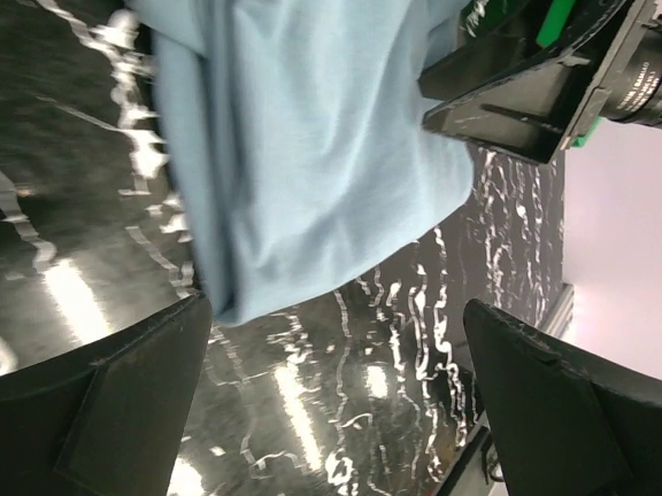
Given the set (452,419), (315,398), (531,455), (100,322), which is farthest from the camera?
(452,419)

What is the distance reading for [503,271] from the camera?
55.7cm

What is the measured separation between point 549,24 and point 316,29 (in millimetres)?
173

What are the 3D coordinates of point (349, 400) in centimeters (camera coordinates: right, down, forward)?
(1.5, 12.1, 35.5)

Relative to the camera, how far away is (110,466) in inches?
3.43

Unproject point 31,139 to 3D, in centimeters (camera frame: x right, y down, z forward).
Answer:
(-11.3, -4.1, 17.0)

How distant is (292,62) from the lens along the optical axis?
216 millimetres

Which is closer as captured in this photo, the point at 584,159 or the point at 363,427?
the point at 363,427

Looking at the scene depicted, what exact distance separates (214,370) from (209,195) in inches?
3.93

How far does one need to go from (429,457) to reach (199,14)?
47.0cm

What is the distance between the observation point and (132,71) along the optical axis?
0.193 meters

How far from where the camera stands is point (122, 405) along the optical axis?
0.299 ft

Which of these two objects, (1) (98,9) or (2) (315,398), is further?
(2) (315,398)

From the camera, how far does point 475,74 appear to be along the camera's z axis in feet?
1.036

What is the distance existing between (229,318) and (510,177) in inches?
16.37

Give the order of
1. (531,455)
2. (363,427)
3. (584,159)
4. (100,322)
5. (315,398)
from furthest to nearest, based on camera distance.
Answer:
1. (584,159)
2. (363,427)
3. (315,398)
4. (100,322)
5. (531,455)

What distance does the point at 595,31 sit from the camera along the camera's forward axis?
21.8 cm

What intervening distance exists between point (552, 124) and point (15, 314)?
0.284 metres

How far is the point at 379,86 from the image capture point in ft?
0.890

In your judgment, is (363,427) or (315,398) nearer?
(315,398)

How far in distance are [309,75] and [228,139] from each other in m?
0.055

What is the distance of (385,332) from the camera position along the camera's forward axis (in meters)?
0.376

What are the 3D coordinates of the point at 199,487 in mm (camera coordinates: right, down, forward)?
(-76, 138, 257)
